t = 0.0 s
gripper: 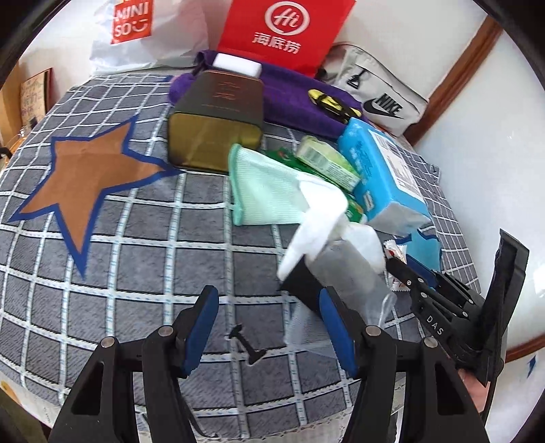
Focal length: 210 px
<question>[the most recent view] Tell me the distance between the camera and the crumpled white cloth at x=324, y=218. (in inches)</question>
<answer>5.9</answer>
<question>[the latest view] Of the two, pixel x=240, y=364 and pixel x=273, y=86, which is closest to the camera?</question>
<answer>pixel x=240, y=364</answer>
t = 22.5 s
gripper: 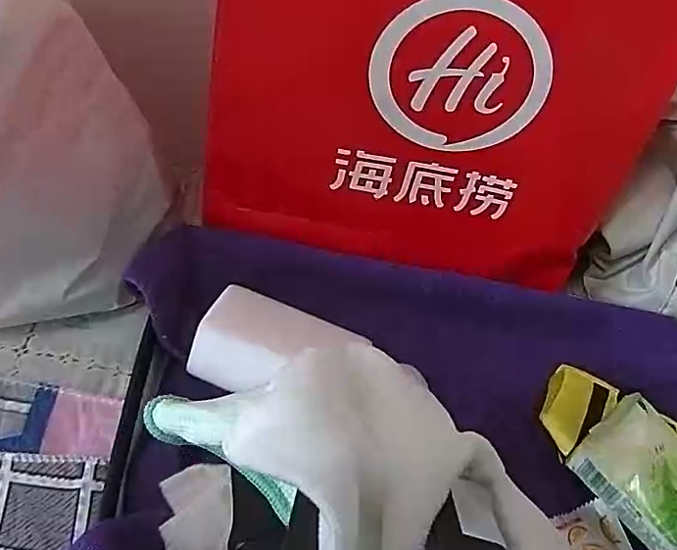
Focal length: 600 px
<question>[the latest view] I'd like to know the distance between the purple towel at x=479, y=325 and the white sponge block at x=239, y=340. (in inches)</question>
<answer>6.0</answer>
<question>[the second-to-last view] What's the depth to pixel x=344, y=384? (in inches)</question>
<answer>5.2</answer>
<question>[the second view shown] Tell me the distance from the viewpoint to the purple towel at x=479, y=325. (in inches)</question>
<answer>13.9</answer>
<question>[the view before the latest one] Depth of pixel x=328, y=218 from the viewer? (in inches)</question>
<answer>5.9</answer>
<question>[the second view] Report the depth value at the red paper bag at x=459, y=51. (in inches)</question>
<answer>10.1</answer>
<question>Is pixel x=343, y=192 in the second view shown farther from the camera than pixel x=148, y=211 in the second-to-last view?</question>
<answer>yep</answer>
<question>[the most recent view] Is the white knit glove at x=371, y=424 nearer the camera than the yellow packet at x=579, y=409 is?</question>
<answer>yep</answer>
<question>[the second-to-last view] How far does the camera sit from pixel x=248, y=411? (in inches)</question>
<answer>4.1</answer>
